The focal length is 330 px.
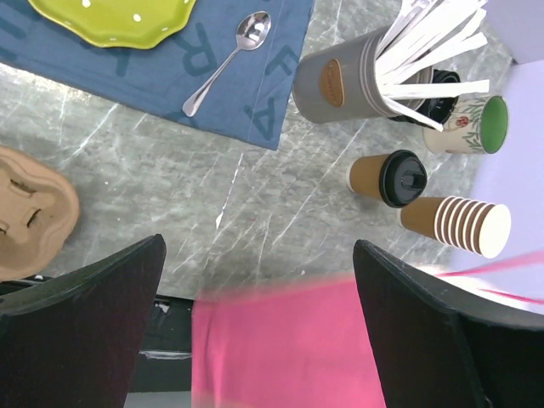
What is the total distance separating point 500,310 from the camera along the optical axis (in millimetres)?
73

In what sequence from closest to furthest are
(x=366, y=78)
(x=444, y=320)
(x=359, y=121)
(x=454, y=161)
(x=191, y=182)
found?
(x=444, y=320) → (x=366, y=78) → (x=191, y=182) → (x=359, y=121) → (x=454, y=161)

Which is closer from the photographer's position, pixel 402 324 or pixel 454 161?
pixel 402 324

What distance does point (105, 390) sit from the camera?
0.098 m

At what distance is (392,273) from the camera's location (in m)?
0.102

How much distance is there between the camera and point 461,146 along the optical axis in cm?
61.7

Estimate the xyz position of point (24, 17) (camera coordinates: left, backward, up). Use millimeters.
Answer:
(237, -317, 181)

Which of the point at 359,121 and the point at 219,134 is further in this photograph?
the point at 359,121

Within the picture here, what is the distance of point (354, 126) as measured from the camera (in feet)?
1.854

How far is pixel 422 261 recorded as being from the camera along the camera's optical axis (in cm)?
72.8

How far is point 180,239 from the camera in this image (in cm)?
43.5

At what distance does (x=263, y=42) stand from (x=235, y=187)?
0.200 meters

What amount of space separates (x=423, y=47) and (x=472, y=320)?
16.25 inches

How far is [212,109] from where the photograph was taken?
1.403 ft

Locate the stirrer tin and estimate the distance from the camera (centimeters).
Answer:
[340, 76], 40.2 centimeters

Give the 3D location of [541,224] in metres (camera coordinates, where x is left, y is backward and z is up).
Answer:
(-0.574, -0.699, -0.040)

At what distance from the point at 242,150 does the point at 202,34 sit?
0.501ft

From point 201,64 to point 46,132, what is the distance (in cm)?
19.0
